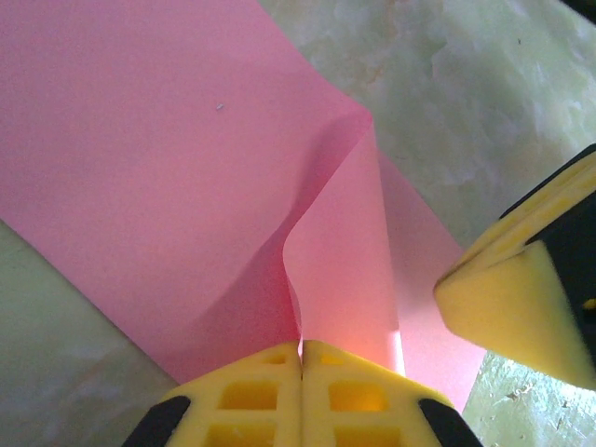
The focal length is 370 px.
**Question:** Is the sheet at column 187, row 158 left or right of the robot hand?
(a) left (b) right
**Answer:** (a)

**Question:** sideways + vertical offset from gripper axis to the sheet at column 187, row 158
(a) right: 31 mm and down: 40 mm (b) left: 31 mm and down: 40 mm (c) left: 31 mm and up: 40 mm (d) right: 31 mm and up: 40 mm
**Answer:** (c)

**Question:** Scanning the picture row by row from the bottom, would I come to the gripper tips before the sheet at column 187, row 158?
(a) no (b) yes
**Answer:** (b)

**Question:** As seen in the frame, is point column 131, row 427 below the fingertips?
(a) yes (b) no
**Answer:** (a)

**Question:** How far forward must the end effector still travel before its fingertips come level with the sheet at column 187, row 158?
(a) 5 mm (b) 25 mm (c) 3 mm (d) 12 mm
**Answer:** (b)

